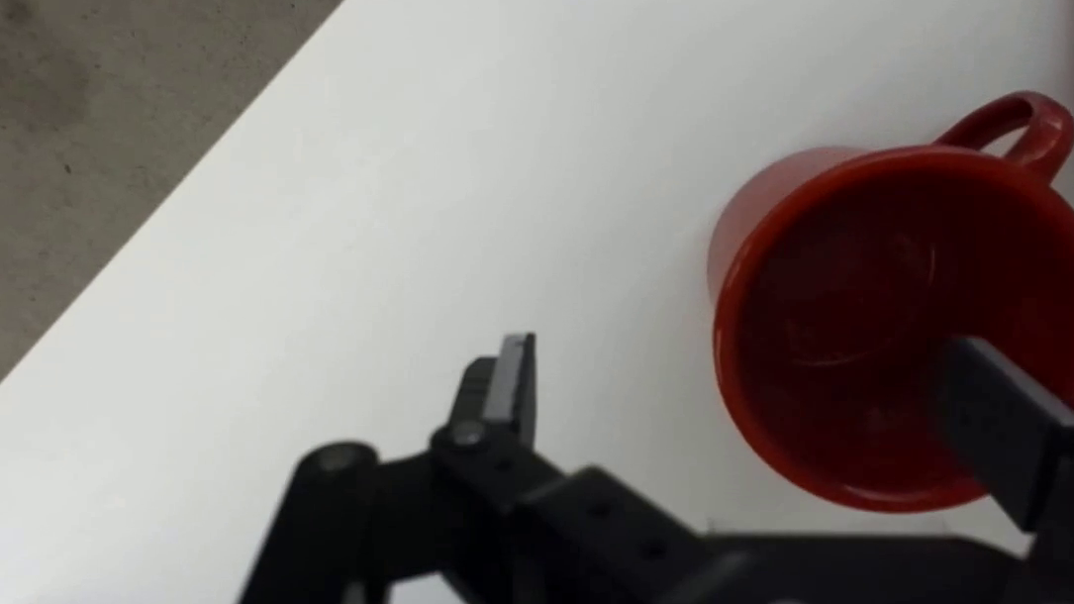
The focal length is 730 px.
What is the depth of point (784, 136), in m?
0.241
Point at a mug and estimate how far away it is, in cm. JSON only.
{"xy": [886, 251], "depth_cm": 24.3}
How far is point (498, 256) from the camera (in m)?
0.257
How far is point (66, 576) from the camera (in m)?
0.303
